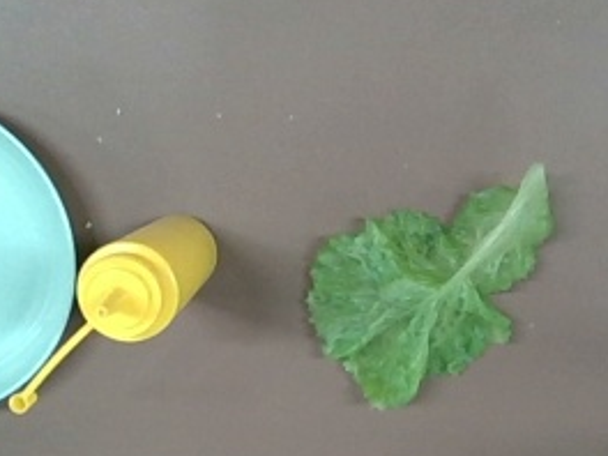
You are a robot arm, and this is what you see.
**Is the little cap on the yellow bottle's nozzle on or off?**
Off, attached by its strap

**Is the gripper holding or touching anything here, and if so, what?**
No gripper is visible in the photo, and nothing appears to be held or touched.

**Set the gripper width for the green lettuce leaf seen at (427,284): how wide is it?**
roughly 137mm

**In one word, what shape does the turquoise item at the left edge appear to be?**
Round

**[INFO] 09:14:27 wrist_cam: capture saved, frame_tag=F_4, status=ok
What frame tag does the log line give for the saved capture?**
The log line gives the frame tag as F_4.

